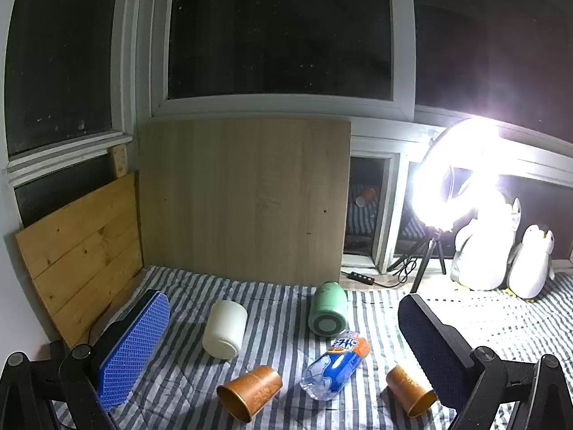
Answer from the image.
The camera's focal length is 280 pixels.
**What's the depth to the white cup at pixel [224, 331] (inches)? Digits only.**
17.6

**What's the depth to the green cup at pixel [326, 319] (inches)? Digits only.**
19.7

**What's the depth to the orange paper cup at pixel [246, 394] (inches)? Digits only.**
12.8

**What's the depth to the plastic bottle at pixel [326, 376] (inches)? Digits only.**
14.3

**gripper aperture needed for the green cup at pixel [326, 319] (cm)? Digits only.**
7.2

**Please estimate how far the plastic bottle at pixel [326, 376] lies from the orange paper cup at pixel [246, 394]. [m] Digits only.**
0.123

